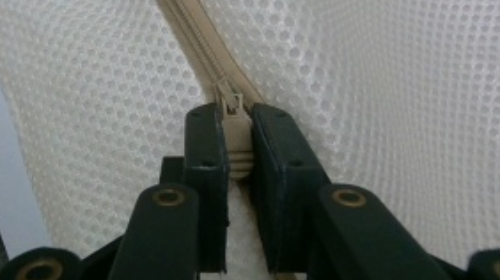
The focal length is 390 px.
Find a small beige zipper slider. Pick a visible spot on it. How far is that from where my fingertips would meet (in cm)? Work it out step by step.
Where the fingertips would meet: pixel (231, 133), depth: about 11.2 cm
Small beige zipper slider: pixel (236, 123), depth: about 9.7 cm
Ahead = object depth - fingertip depth = 9.7 - 11.2 = -1.5 cm
Right of the fingertips: about 0.0 cm
Down from the fingertips: about -0.4 cm
Total distance = sqrt(ahead^2 + right^2 + down^2) = sqrt((-1.5)^2 + 0.0^2 + (-0.4)^2) = 1.6 cm
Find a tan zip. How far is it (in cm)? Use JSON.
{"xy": [226, 84], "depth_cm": 10.2}
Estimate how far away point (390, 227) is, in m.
0.061
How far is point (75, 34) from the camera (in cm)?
13.2
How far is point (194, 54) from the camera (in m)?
0.110
